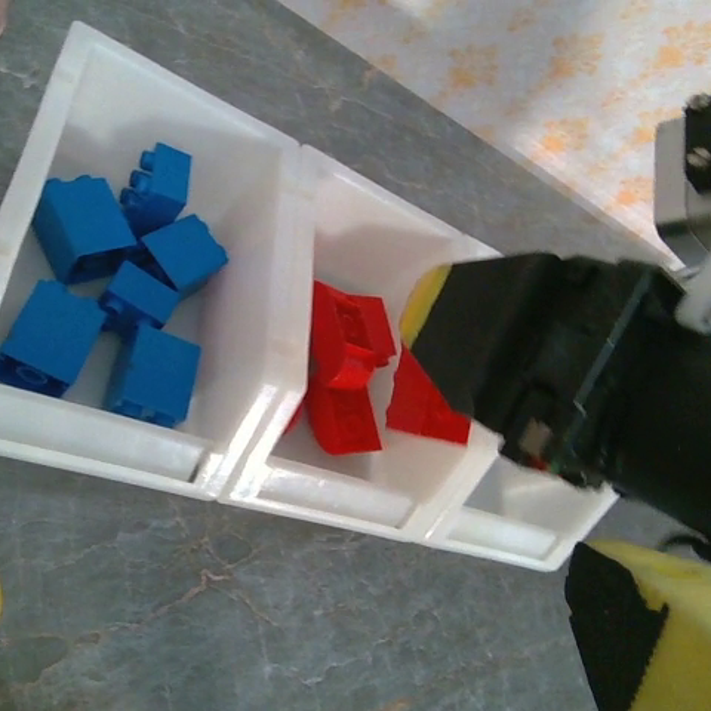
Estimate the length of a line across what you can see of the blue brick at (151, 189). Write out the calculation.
Actual size ≈ 3.1 cm
Opposite edges: (131, 178), (184, 207)
Size in pixels = √((184 − 131)² + (207 − 178)²) = 60 px
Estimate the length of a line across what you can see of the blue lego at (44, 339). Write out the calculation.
Actual size ≈ 3.2 cm
Opposite edges: (13, 324), (85, 360)
Size in pixels = √((85 − 13)² + (360 − 324)²) = 80 px
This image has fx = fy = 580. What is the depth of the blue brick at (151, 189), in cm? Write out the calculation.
Distance = focal length × actual size / size in pixels = 580 × 3.1 / 60 = 30.0 cm
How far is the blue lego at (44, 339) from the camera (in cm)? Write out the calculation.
Distance = focal length × actual size / size in pixels = 580 × 3.2 / 80 = 23.2 cm
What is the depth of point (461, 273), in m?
0.21
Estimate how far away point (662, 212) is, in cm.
17.9
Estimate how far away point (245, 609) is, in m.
0.28
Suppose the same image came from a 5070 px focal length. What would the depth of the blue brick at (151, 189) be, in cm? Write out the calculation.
Distance = focal length × actual size / size in pixels = 5070 × 3.1 / 60 = 261.9 cm
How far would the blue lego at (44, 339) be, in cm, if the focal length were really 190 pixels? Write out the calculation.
Distance = focal length × actual size / size in pixels = 190 × 3.2 / 80 = 7.6 cm
